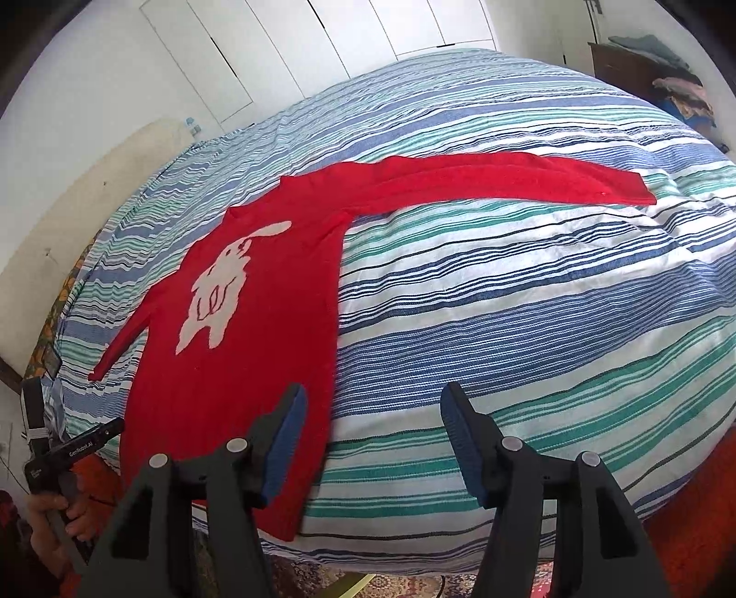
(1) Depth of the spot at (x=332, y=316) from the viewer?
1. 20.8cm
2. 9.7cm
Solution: 1
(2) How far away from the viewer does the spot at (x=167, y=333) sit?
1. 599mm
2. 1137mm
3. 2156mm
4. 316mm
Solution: 4
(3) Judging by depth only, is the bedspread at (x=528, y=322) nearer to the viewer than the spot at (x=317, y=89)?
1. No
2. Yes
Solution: 2
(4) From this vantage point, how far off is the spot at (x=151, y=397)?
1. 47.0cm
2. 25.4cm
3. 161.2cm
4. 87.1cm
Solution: 2
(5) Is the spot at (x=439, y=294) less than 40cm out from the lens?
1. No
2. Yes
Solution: 2
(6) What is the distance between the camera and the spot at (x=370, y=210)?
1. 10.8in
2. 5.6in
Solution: 1
